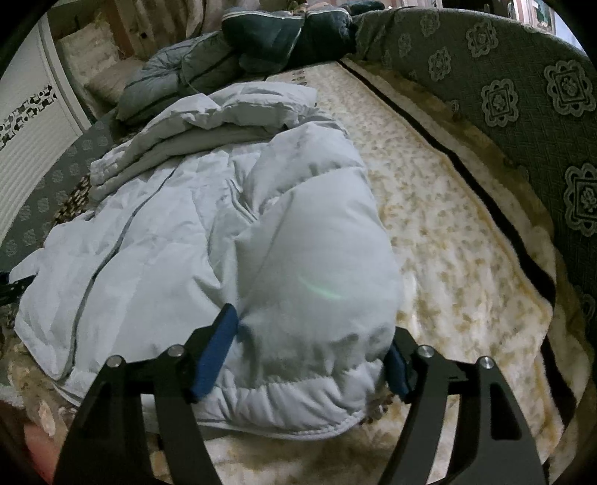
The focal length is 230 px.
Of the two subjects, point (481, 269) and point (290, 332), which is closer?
point (290, 332)

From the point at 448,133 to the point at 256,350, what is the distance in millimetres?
350

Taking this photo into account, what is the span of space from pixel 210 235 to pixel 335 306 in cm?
13.1

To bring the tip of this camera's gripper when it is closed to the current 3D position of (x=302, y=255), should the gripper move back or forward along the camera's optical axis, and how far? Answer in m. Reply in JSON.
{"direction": "back", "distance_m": 0.021}

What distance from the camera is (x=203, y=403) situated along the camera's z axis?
82mm

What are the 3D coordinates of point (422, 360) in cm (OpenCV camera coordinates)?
(4.5, 4.2, 6.8)

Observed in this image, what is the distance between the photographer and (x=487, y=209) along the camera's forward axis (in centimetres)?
16.6

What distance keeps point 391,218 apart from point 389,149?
0.125 metres

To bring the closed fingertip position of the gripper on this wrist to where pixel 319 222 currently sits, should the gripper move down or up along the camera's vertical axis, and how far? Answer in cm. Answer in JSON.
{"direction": "up", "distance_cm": 4.8}

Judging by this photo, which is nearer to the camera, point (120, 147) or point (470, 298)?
point (470, 298)

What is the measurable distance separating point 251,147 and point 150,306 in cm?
23.0

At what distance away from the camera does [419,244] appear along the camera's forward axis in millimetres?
172

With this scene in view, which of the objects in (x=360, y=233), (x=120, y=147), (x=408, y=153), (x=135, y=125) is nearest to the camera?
(x=360, y=233)

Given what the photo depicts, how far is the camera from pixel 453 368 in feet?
0.202

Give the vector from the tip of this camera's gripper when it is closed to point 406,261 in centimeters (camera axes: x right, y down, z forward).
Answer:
(8.4, -2.4, 3.8)

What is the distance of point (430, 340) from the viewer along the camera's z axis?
12.4 centimetres

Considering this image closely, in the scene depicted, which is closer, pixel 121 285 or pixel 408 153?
pixel 121 285

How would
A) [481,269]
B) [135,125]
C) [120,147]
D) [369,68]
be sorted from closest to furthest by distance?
[481,269] < [120,147] < [369,68] < [135,125]

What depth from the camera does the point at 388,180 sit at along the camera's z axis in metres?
0.228

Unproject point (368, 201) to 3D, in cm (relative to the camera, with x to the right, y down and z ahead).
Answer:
(4.1, -2.6, 13.2)

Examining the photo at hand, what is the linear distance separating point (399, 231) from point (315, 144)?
0.103 m

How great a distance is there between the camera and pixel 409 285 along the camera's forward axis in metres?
0.153

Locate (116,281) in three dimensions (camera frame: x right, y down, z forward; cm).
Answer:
(-15.3, 3.1, 14.8)

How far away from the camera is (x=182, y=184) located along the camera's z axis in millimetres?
247

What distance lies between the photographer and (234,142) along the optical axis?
0.297m

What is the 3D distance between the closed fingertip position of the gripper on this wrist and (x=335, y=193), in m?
0.070

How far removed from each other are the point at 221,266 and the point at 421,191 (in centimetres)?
19.8
